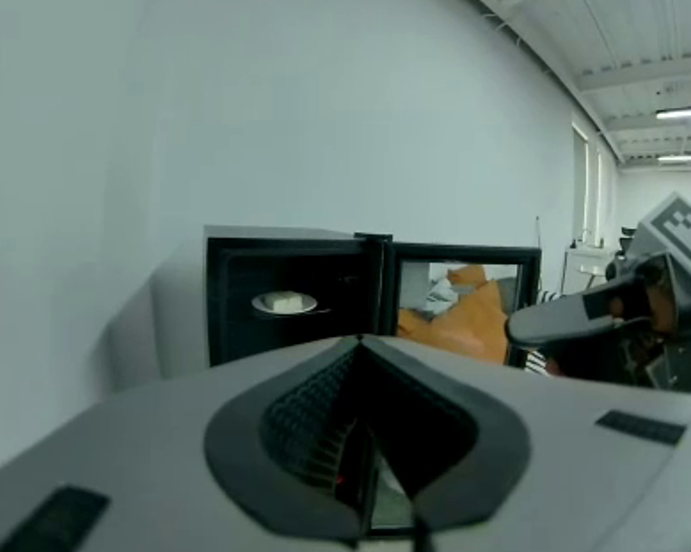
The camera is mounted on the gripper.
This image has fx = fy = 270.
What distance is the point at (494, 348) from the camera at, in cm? Approximately 64.8 centimeters
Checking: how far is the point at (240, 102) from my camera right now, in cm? Approximately 80.2 centimeters
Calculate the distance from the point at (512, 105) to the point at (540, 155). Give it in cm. Approximately 61.8 centimeters
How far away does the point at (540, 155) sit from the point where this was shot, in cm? Approximately 189.1 centimeters
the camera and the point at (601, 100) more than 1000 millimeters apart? Yep
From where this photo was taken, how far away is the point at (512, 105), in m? Approximately 1.570 meters
